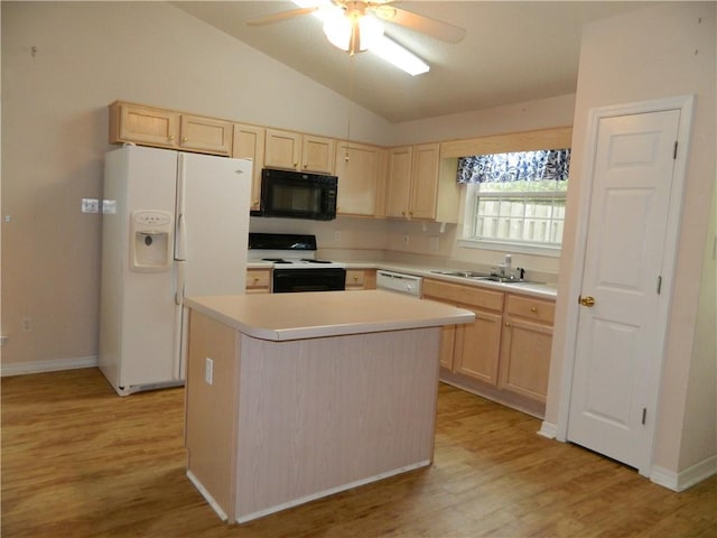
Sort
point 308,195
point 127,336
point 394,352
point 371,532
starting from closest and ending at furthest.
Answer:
point 371,532 → point 394,352 → point 127,336 → point 308,195

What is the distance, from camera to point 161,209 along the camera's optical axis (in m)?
3.63

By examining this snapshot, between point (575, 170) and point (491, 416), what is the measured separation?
1.71 metres

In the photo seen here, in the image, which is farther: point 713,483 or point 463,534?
point 713,483

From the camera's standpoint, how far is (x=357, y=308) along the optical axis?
2.54 metres

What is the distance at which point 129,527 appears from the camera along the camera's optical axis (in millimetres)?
2160

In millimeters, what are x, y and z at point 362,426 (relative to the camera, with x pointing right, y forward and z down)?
(19, 2578, 757)

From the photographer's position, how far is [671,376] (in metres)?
2.79

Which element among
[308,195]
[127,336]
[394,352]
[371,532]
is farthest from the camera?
[308,195]

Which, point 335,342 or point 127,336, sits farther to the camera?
point 127,336

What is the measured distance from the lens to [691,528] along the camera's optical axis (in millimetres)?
2402

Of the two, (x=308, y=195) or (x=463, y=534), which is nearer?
(x=463, y=534)

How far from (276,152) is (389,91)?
118cm

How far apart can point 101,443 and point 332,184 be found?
2865 mm

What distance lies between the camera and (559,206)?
13.9ft

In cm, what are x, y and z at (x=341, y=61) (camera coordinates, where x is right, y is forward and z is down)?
(-15, 449, -174)

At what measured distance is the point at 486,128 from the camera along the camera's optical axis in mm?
4656

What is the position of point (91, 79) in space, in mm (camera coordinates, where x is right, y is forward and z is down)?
(-2006, 4023, -1426)

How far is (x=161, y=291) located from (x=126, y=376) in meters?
0.61

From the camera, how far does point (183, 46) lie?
4.34m

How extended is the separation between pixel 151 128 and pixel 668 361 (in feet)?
12.1

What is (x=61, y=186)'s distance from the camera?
13.2 ft

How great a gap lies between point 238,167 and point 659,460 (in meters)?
3.20
